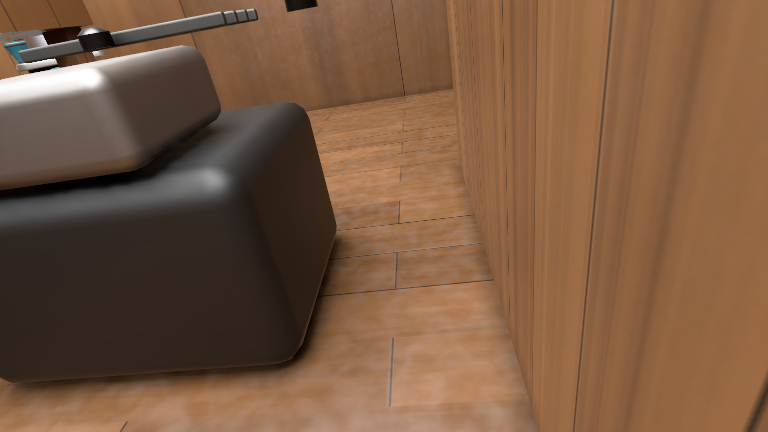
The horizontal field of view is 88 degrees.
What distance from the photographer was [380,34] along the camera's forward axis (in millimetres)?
2323

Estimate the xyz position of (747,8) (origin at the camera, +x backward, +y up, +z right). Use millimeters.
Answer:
(-122, 63, 111)

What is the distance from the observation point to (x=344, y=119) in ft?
7.29

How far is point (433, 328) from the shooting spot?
29.12 inches

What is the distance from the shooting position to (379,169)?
1.48 m

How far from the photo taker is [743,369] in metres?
0.14

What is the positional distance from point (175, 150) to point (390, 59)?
1.94 metres

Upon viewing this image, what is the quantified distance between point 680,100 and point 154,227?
1.969 ft

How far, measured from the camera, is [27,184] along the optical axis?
0.57m

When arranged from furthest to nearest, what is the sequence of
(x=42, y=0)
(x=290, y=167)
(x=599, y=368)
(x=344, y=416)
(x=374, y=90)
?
(x=374, y=90) > (x=42, y=0) > (x=290, y=167) > (x=344, y=416) > (x=599, y=368)

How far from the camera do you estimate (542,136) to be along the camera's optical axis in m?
0.36

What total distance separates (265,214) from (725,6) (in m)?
0.57

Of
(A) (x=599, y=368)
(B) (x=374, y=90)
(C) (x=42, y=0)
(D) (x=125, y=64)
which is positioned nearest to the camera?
(A) (x=599, y=368)

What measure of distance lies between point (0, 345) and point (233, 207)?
539 mm

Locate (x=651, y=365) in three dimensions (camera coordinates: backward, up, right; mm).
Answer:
(-208, -78, 139)

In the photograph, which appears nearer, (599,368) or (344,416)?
(599,368)

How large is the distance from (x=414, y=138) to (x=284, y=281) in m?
1.19

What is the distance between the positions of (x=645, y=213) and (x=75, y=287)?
2.474ft

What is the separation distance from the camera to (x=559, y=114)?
0.30m

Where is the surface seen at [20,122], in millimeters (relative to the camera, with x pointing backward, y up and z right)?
(-509, 119, -461)

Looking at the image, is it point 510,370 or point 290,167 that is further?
point 290,167

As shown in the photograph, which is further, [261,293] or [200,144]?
[200,144]

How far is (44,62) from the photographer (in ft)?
5.10
